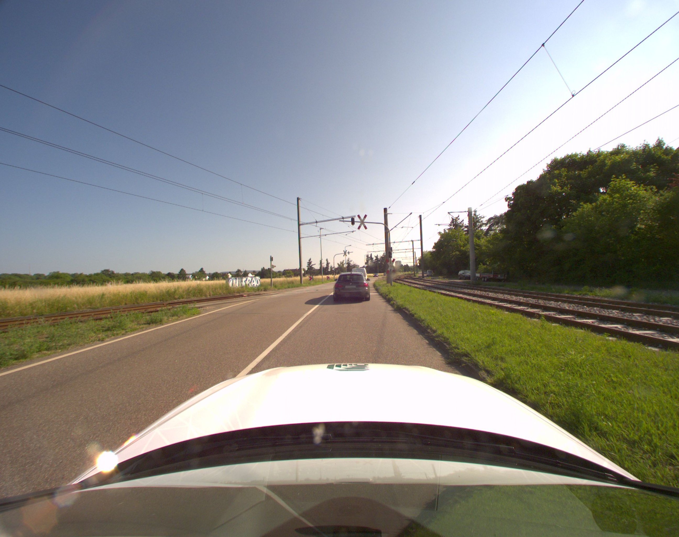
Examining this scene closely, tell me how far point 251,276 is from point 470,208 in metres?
22.3

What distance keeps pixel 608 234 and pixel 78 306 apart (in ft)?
103

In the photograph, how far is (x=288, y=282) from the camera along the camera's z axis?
3037 cm

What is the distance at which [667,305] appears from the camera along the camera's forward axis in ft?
26.4

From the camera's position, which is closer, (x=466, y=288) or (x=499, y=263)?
(x=466, y=288)

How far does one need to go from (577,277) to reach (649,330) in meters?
18.4

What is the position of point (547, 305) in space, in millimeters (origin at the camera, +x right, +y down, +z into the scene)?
(6937, 1289, 8656)

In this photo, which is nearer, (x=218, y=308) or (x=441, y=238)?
(x=218, y=308)

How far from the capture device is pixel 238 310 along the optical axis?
1018cm

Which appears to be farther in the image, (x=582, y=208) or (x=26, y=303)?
(x=582, y=208)

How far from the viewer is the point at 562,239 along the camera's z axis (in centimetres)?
2038

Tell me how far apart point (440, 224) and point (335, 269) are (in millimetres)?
29613

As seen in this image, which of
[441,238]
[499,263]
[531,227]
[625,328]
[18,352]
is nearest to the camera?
[18,352]

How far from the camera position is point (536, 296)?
11.8m

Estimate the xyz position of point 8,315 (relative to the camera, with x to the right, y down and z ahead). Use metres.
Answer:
(-13.63, 1.95, 10.33)

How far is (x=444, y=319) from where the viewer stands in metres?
6.25

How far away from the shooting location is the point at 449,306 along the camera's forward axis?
7967 mm

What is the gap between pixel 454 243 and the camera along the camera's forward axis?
52.6 m

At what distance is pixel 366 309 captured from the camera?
32.5ft

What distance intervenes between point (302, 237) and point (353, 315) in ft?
77.1

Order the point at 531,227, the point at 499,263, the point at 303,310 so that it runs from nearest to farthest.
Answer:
the point at 303,310, the point at 531,227, the point at 499,263

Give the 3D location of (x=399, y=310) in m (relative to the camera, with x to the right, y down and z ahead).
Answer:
(2.04, 1.59, 9.35)

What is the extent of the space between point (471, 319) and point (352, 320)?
3206 mm
